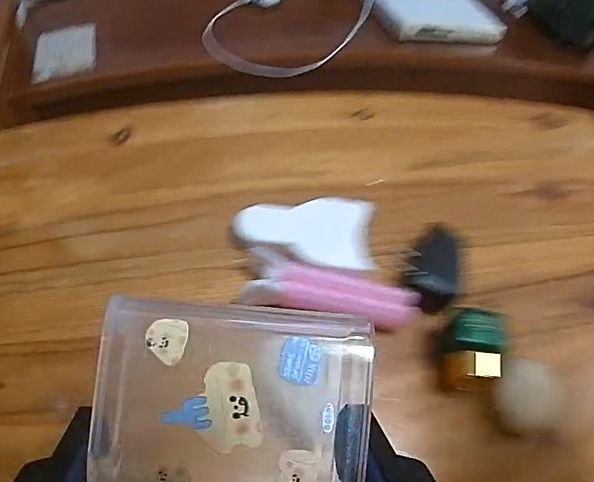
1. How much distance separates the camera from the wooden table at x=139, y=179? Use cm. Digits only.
33.1
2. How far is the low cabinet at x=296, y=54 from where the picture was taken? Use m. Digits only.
0.921
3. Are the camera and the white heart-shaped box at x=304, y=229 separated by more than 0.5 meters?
nope
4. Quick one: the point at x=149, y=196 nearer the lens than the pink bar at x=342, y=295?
nope
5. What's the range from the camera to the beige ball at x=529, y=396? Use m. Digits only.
0.269
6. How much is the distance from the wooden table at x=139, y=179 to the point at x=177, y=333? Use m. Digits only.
0.265
